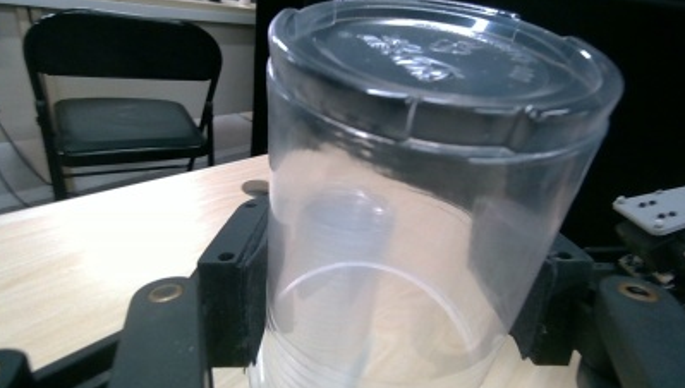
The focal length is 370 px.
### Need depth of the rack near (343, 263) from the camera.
I can't see the rack here.

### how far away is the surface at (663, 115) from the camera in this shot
0.853 meters.

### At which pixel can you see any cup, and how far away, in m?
(424, 217), 0.058 meters

